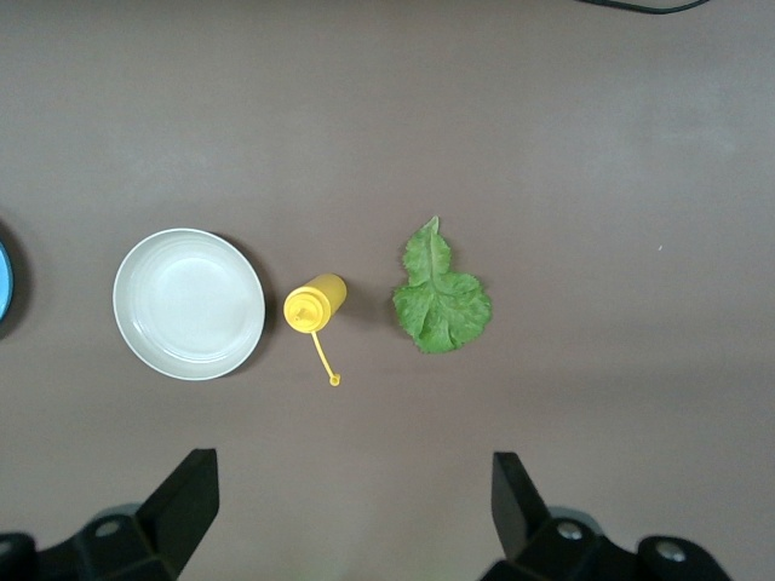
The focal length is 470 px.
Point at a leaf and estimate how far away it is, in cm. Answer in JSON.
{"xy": [442, 303], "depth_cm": 58.6}
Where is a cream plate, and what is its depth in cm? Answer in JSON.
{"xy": [189, 309], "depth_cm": 61.4}
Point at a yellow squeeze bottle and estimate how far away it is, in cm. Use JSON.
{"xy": [313, 303], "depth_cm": 45.5}
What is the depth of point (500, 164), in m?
0.57
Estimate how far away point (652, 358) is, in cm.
60.3
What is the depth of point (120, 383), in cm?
64.2
